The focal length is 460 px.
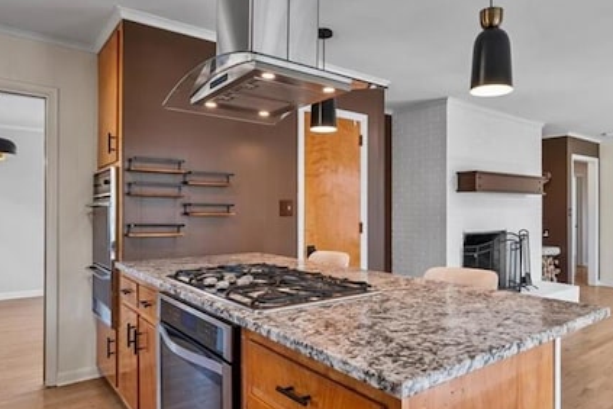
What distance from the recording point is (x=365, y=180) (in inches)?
163

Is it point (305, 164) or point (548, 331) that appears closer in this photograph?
point (548, 331)

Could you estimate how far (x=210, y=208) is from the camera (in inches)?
122

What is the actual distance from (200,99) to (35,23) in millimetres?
1690

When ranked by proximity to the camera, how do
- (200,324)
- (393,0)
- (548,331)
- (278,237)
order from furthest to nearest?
(278,237) → (393,0) → (200,324) → (548,331)

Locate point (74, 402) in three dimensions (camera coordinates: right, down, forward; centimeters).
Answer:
(-145, 124, 297)

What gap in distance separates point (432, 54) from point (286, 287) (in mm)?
2505

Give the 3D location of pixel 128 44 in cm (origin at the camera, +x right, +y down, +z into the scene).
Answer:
(-108, -98, 284)

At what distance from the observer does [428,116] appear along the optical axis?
16.7 feet

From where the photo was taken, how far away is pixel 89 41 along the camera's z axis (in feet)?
10.9

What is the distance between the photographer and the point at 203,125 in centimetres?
307

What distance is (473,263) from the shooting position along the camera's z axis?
5.20m

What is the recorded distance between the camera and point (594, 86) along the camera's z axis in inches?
166

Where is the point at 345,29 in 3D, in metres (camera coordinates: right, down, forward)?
(0.27, -1.17, 3.03)

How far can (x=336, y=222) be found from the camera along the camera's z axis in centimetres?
393

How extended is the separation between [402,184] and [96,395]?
368cm

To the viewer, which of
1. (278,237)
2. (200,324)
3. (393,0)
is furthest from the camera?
(278,237)

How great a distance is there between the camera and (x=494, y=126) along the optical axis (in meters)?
5.42

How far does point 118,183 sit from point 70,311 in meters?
1.12

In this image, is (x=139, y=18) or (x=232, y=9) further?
(x=139, y=18)

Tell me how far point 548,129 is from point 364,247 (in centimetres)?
411

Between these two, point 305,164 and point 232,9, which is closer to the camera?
point 232,9

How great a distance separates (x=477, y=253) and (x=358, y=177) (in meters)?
2.05
